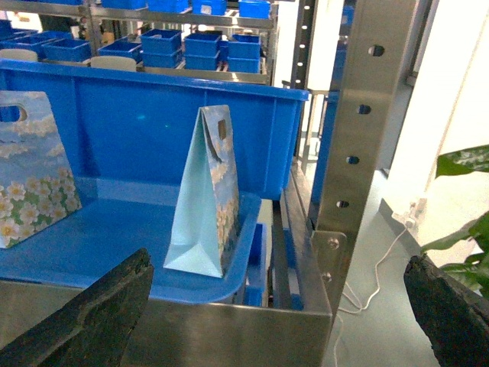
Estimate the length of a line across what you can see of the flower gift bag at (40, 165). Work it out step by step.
Physical size ≈ 16.6 cm
Opposite edges: (40, 92), (40, 230)
Size in the image = 230 − 92 = 138 px
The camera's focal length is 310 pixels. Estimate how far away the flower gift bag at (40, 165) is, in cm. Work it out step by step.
Distance = focal length × physical size / size in the image = 310 × 16.6 / 138 = 37.3 cm
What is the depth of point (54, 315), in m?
0.07
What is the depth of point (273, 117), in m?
0.44
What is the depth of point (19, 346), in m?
0.06
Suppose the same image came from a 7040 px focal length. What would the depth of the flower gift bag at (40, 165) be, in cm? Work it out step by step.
Distance = focal length × physical size / size in the image = 7040 × 16.6 / 138 = 846.8 cm
